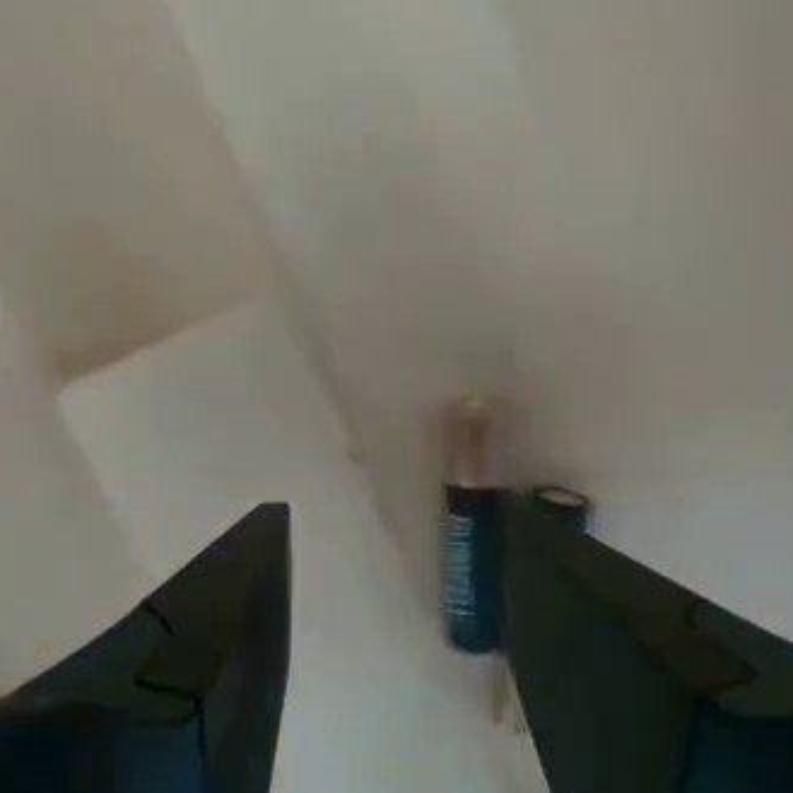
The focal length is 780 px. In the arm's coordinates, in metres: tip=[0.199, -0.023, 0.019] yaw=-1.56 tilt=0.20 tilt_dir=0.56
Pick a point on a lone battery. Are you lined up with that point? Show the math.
Lone battery: pixel (468, 555)
Going straight down, the gripper lands at: (399, 472)
Error right in the picture ≈ 0.013 m
Error up in the picture ≈ -0.013 m
Picture right, in the arm's axes = (cos(yaw), sin(yaw)) = (cos(-1.56), sin(-1.56)) = (0.011, -1.000)
Picture up, in the arm's axes = (-sin(yaw), cos(yaw)) = (1.000, 0.011)
Move = error right × picture right + error up × picture up = 0.013 × (0.011, -1.000) + (-0.013) × (1.000, 0.011) = (-0.013, -0.013) m
Target = tip + move = (0.199, -0.023) + (-0.013, -0.013) = (0.186, -0.036) m
Length of the move = √((-0.013)² + (-0.013)²) = 0.018 m
Lined up (within 0.02 m)? 0.018 < 0.02, so yes
